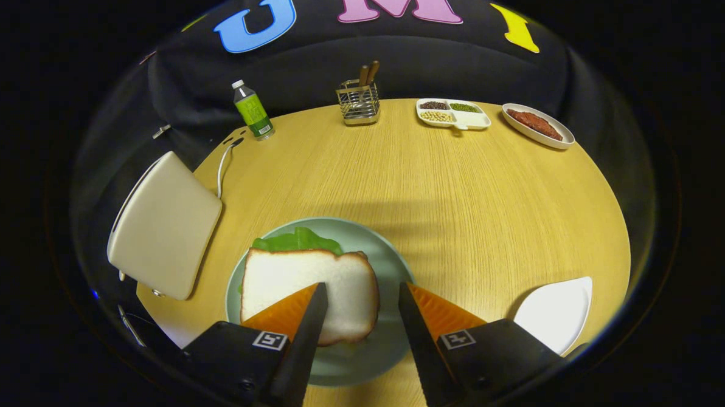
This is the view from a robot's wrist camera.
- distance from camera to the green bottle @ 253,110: 404 millimetres.
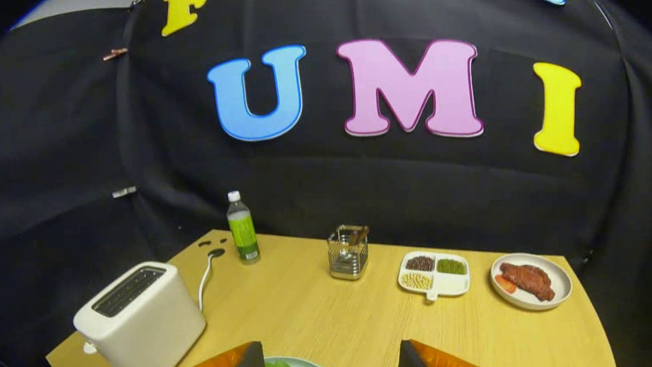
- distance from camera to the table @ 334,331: 423 millimetres.
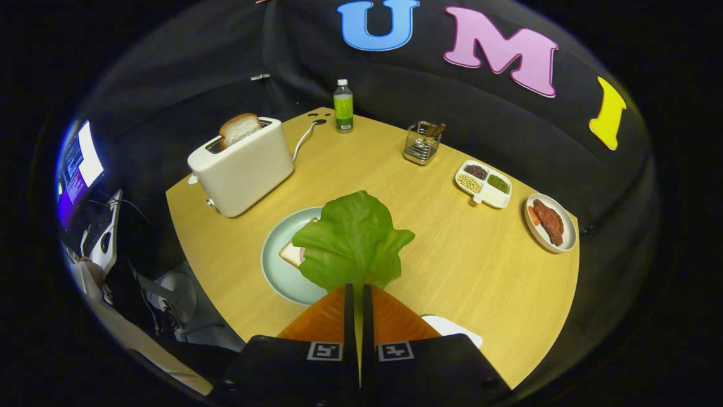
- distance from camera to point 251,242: 357 millimetres.
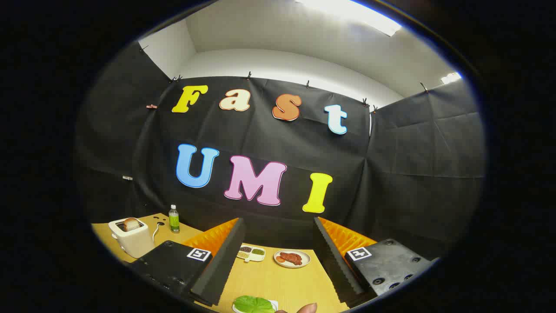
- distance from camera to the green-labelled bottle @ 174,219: 578 millimetres.
